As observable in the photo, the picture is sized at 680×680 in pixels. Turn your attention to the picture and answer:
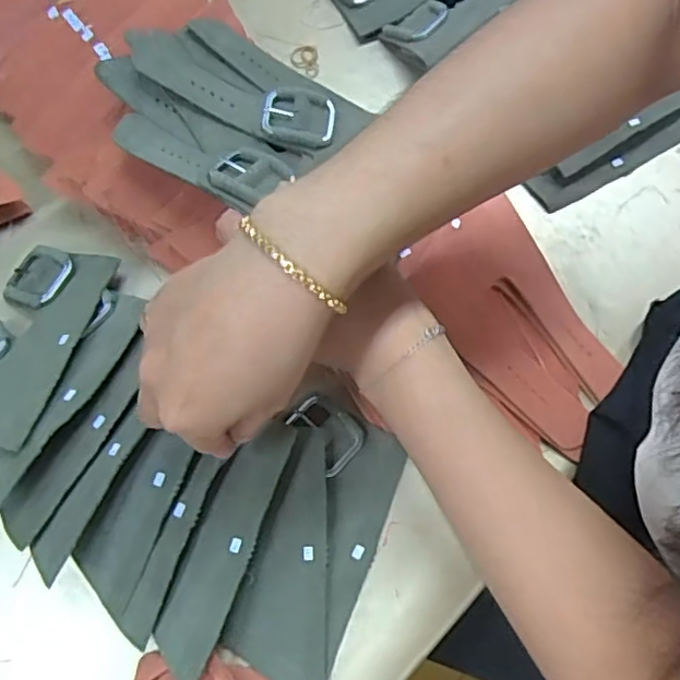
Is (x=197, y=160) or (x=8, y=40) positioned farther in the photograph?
(x=8, y=40)

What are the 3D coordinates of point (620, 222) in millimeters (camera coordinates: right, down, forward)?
(204, -86, 474)

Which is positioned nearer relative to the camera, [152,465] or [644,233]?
[152,465]

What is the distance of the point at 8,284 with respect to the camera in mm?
431

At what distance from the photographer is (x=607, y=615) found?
0.868 ft

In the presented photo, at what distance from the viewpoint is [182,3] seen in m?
0.461

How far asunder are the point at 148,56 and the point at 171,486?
263 mm

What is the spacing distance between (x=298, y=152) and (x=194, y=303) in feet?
0.575

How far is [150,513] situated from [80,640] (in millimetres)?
85

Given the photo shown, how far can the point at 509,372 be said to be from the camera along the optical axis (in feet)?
1.329

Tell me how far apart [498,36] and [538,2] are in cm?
2.4

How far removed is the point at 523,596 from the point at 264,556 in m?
0.156

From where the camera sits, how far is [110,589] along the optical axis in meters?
0.357

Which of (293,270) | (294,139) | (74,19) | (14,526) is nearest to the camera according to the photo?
(293,270)

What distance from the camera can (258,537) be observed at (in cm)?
36.8

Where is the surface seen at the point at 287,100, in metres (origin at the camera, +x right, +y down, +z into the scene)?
(-0.034, -0.153, 0.408)

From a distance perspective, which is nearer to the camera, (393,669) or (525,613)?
(525,613)

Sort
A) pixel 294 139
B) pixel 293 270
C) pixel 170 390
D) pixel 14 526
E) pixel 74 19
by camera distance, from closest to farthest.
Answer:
pixel 293 270
pixel 170 390
pixel 14 526
pixel 294 139
pixel 74 19

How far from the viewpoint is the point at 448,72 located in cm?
26.7

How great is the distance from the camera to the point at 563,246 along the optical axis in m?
0.462

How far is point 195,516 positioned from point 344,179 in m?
0.219

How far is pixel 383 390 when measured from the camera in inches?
11.85

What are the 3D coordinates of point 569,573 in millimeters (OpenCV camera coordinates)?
(96, 98, 271)
